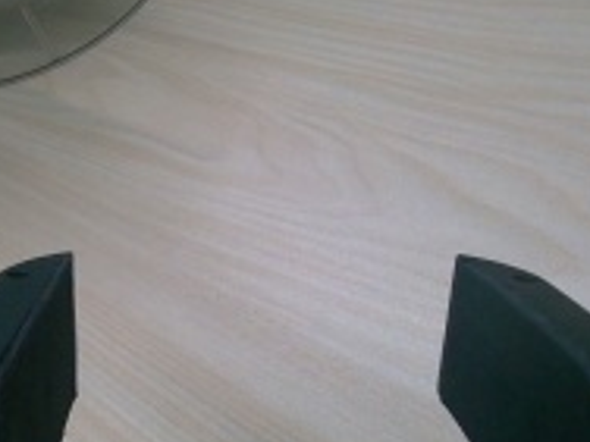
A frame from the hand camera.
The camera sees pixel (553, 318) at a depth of 8.3 centimeters.
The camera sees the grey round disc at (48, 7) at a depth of 37.3 centimeters.
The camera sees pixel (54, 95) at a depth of 31.2 centimeters.
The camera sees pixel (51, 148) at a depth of 28.3 centimeters.
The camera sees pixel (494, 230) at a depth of 20.0 centimeters.
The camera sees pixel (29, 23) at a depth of 36.7 centimeters.
